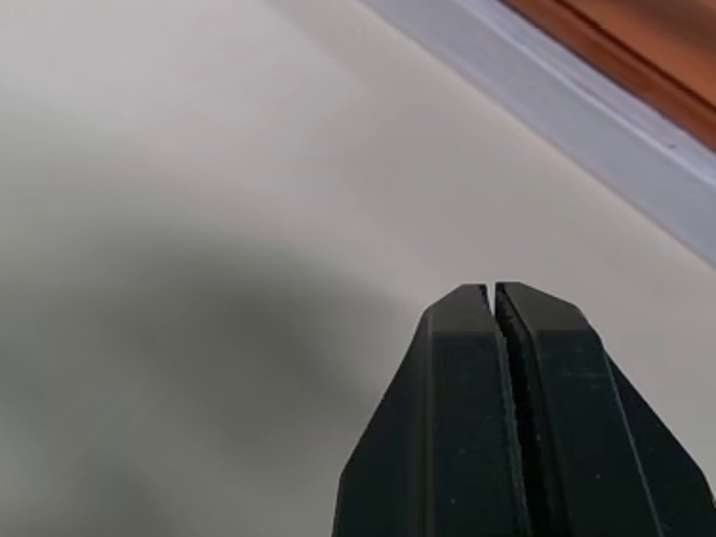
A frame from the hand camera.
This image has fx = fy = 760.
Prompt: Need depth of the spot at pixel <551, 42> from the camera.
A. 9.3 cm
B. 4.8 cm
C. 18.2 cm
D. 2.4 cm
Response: C.

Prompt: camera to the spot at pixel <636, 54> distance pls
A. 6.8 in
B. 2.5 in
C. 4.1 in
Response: A.

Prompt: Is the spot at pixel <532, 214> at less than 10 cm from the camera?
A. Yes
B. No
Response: B.

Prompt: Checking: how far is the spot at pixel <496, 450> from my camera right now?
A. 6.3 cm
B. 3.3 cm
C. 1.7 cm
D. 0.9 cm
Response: A.

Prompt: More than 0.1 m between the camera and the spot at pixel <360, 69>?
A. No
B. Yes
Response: B.

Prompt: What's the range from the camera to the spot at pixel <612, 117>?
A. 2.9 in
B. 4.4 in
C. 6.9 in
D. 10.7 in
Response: C.

